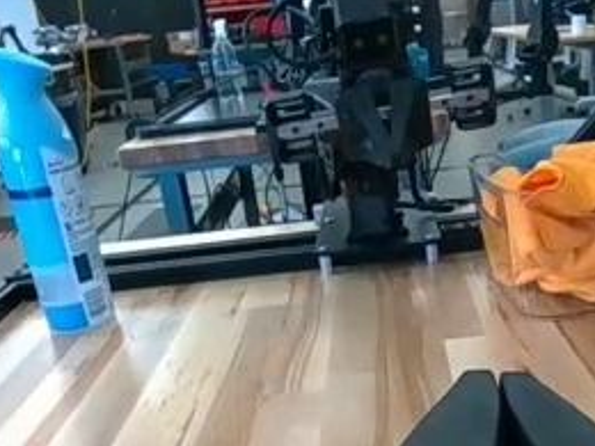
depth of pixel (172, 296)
29.9 inches
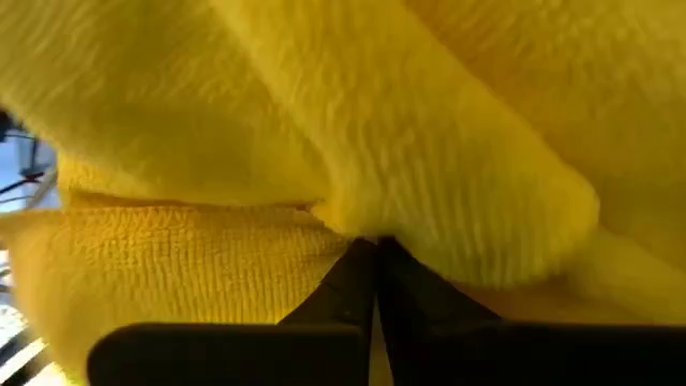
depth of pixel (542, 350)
1.4 inches
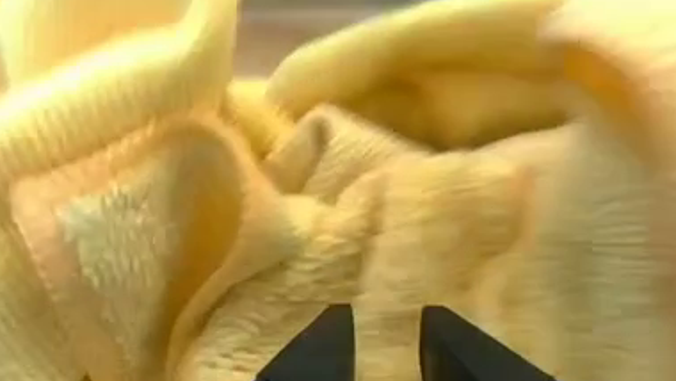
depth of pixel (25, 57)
4.3 inches
